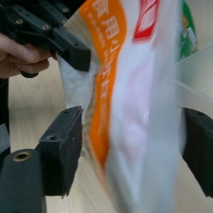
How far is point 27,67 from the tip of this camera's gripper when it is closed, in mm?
172

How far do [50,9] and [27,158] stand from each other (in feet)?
0.561

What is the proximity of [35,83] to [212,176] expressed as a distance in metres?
0.420

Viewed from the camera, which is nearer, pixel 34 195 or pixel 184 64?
pixel 34 195

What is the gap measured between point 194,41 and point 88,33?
0.742 ft

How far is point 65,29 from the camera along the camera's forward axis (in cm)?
16.8

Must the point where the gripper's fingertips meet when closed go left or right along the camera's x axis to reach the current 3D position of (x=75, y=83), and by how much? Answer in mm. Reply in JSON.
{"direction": "left", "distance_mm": 40}

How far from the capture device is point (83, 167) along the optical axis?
22.3 cm

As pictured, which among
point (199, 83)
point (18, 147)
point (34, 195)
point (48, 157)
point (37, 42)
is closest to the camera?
point (34, 195)

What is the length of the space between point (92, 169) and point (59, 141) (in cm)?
15.9

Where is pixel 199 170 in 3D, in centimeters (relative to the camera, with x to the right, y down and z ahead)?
(3.9, 2.7, 8.0)

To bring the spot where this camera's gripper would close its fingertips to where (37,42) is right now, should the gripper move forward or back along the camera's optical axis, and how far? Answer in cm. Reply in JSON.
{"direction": "forward", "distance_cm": 6.2}

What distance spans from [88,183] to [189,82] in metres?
0.169

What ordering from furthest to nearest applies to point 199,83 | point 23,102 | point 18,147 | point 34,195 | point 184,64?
point 23,102
point 18,147
point 199,83
point 184,64
point 34,195

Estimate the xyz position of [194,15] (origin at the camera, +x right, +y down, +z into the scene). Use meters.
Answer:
(0.146, -0.150, 0.312)

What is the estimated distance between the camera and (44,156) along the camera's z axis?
7.1 centimetres

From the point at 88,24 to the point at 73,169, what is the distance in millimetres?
113

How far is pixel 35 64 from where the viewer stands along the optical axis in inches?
9.17

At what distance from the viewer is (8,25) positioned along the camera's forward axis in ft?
0.577

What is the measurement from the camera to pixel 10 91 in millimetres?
441

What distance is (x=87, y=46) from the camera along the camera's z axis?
0.513 ft

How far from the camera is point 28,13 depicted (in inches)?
6.99

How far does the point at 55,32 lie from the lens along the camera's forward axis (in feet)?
0.536

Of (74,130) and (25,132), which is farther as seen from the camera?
(25,132)

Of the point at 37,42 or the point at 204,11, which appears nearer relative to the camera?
the point at 37,42

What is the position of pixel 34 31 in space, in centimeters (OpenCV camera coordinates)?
(-6.4, -6.7, 17.3)

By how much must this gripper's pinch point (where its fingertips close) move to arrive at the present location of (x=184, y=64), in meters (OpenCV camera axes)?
(0.077, -0.055, 0.106)
